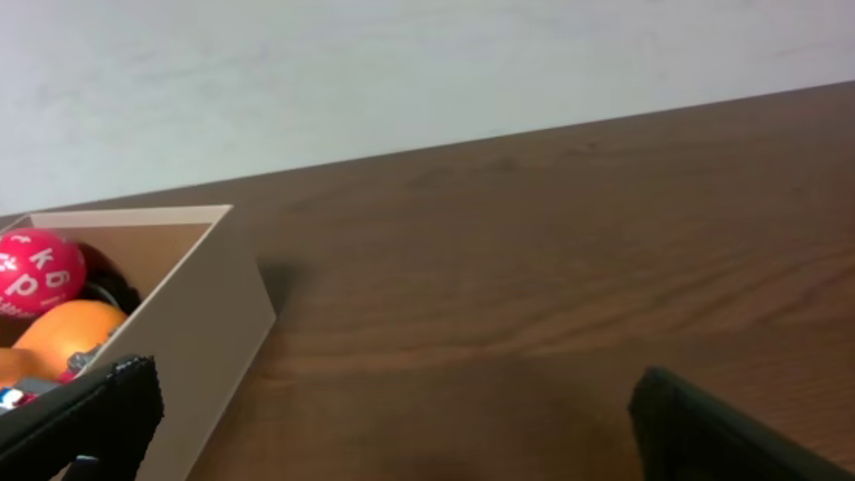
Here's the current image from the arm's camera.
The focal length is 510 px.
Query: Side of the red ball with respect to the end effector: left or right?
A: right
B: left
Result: B
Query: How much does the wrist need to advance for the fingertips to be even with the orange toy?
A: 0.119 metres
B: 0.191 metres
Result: B
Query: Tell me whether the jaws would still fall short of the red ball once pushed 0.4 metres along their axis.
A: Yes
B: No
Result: B
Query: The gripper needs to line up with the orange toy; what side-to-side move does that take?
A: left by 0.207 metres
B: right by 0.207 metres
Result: A
